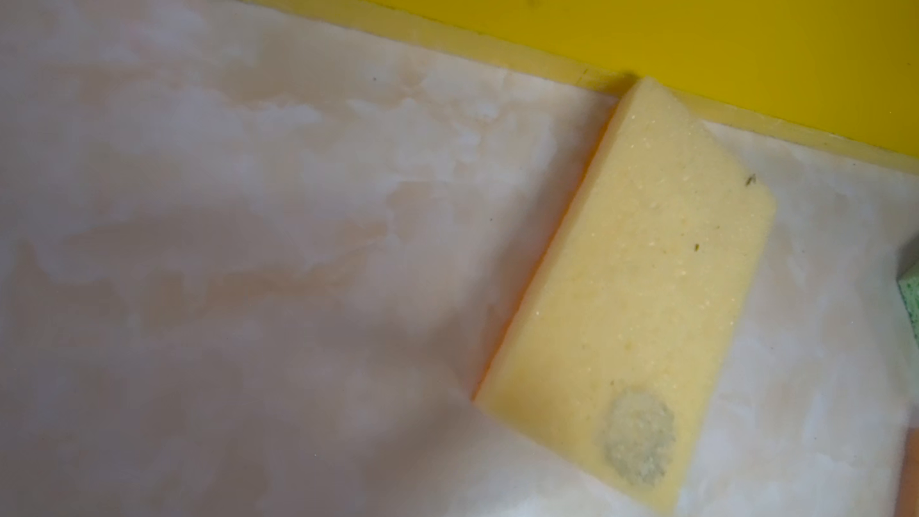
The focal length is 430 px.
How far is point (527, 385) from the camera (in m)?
0.12
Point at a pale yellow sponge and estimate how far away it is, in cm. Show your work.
Position in the image: (633, 302)
Edges: (568, 459), (722, 147)
Span in the image = √((722 - 568)² + (459 - 147)²) = 348 px
True span ≈ 11.1 cm
Distance = focal length · true span / span in the image = 430 · 11.1 / 348 = 13.7 cm
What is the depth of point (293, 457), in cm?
11.4
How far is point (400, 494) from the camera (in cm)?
12.3
